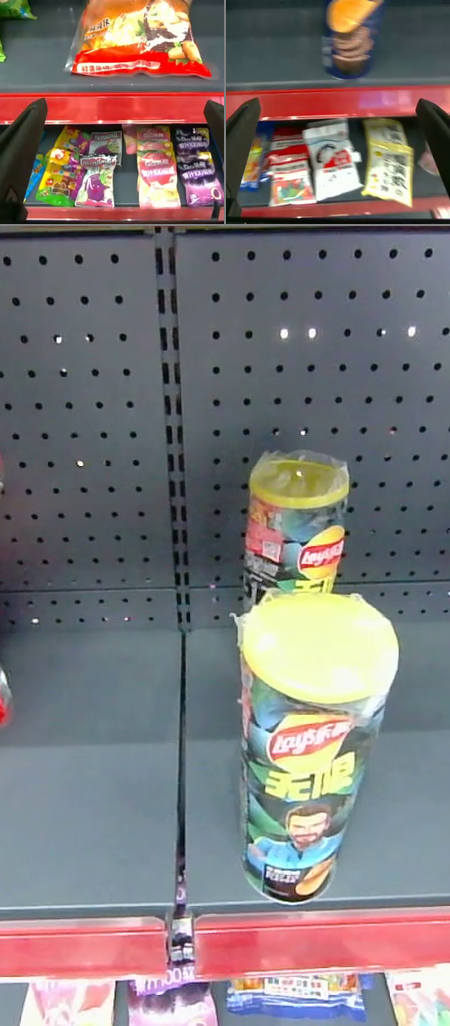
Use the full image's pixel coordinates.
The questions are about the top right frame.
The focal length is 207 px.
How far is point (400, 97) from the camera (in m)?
0.271
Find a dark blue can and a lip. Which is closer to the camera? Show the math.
Dark blue can: at (350, 37), depth ≈ 22.9 cm
Lip: at (328, 102), depth ≈ 26.6 cm
Compare the depths: 22.9 < 26.6
Closer to the camera: dark blue can
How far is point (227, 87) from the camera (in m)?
0.261
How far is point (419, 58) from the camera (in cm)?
30.4
